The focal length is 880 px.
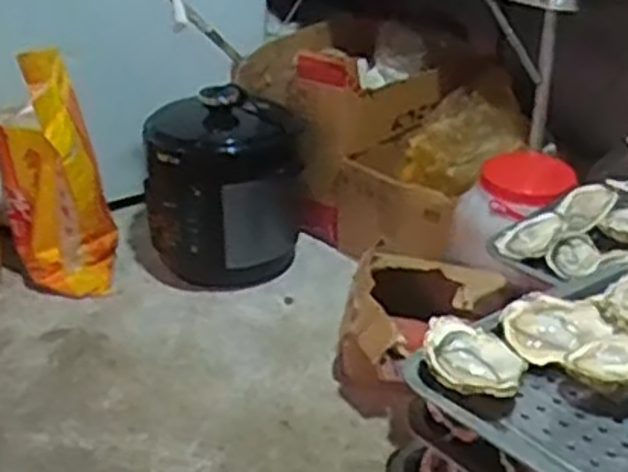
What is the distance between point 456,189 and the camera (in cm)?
154.9

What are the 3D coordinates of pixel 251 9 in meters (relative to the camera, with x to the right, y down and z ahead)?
(-0.130, -0.473, 1.845)

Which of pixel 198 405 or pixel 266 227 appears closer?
pixel 198 405

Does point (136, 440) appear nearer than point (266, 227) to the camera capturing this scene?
Yes

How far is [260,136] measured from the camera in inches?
62.27

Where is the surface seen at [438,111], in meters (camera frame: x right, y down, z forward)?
(0.246, -0.244, 1.717)

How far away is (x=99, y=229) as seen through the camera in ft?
5.174

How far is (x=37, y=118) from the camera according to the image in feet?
4.591

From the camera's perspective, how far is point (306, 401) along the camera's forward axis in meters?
1.328

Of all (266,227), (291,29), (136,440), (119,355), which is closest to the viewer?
(136,440)

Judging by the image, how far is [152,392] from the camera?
1.351 m

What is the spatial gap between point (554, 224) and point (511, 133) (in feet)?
1.429

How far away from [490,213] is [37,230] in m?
0.777

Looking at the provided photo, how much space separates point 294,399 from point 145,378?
239 mm

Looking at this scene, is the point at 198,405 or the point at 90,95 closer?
the point at 198,405

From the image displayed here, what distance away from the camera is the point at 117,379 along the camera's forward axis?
1.374 meters

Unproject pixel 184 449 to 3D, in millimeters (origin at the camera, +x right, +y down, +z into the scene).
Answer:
(-181, 299, 1237)

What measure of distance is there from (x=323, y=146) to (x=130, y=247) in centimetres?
42.6

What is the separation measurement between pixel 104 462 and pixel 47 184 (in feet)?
1.625

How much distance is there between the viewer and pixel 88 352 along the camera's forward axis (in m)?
1.428

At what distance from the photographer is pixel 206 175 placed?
5.010ft

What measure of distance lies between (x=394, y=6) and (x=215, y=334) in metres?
1.109

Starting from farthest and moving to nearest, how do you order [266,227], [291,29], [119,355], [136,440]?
1. [291,29]
2. [266,227]
3. [119,355]
4. [136,440]
